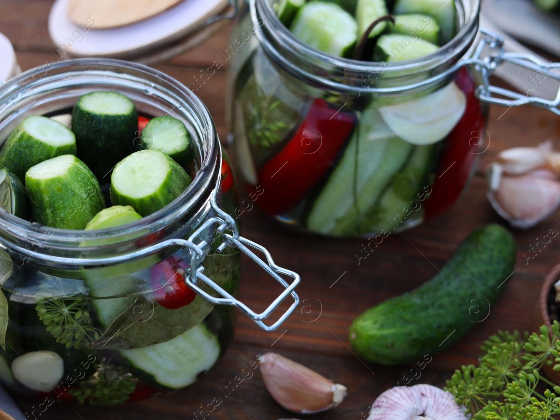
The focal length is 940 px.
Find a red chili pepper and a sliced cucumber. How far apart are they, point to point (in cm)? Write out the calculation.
Red chili pepper: at (457, 152), depth ≈ 42.3 cm
Sliced cucumber: at (358, 178), depth ≈ 41.7 cm
Gap across the image ≈ 4.7 cm
Depth gap = 42.3 - 41.7 = 0.6 cm
Distance = sqrt(gap across the image^2 + depth gap^2) = sqrt(4.7^2 + 0.6^2) = 4.7 cm
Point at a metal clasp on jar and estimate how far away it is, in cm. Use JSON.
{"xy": [242, 245], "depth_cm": 35.4}
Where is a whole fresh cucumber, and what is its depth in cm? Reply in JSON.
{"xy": [438, 302], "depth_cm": 42.4}
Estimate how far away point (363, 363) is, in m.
0.428
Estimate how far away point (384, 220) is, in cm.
44.2
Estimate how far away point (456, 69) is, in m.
0.407
